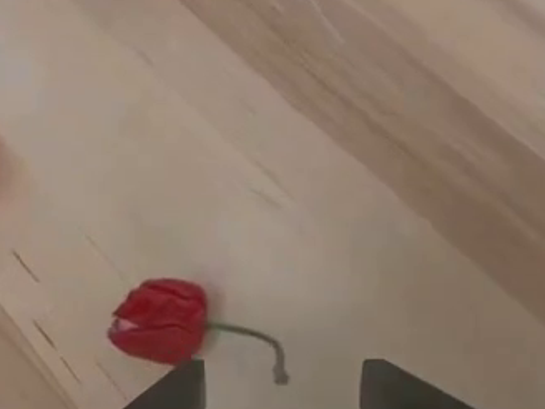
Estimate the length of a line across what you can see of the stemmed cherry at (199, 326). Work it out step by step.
Physical size ≈ 4.4 cm
Edge pixels: (115, 311), (275, 340)
Apparent size = √((275 − 115)² + (340 − 311)²) = 163 px
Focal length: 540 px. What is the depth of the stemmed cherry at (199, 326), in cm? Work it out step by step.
Distance from the camera = focal length × physical size / apparent size = 540 × 4.4 / 163 = 14.6 cm
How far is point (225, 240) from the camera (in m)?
0.154
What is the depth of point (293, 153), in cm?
14.8
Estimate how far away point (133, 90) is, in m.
0.163
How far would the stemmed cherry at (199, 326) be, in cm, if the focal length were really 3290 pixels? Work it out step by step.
Distance from the camera = focal length × physical size / apparent size = 3290 × 4.4 / 163 = 88.8 cm
